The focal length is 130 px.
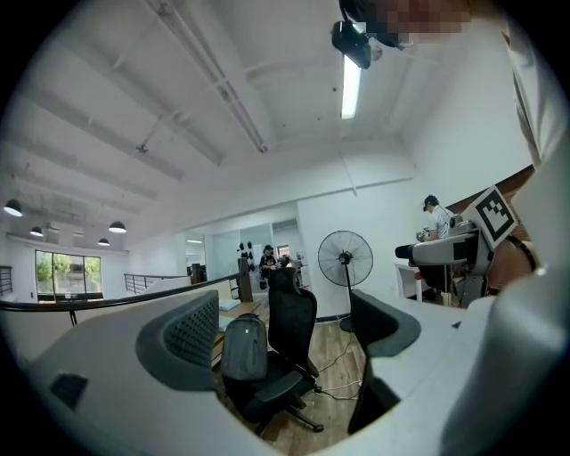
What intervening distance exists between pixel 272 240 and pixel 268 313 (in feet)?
7.47

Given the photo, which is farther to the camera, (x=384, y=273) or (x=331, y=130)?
(x=331, y=130)

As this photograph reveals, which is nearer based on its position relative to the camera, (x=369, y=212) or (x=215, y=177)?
(x=369, y=212)

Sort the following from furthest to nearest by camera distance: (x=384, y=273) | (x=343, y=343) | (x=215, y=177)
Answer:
1. (x=215, y=177)
2. (x=384, y=273)
3. (x=343, y=343)

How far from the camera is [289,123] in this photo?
214.6 cm

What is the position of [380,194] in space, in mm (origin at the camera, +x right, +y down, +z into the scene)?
(1665, -559, 2076)

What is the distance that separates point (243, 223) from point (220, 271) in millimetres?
2084

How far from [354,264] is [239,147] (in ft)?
10.41

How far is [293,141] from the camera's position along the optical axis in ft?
8.18

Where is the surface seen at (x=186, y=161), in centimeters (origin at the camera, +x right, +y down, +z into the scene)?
(-251.1, -161.1, 270.6)

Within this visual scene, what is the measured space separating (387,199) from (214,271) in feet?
18.72

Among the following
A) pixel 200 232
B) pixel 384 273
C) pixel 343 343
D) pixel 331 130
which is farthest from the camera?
pixel 200 232

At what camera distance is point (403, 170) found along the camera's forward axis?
198.9cm

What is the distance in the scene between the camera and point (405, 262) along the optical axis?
5.388ft

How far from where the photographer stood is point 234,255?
4691 mm

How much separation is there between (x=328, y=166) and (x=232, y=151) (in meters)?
2.17

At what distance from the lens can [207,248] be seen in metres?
4.65

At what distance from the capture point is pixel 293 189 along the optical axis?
2.41m

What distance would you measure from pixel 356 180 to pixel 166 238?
523.1 cm

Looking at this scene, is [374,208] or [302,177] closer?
[374,208]

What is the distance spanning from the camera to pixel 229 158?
2902 millimetres

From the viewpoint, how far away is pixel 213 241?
4974 millimetres

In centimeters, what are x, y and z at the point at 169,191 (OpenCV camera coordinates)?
(-368.6, -109.9, 335.5)
